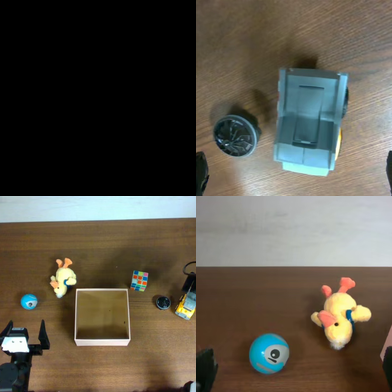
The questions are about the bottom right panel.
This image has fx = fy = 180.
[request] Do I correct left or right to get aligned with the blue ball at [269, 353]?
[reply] Left, that's it.
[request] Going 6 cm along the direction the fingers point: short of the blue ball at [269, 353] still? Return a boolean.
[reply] True
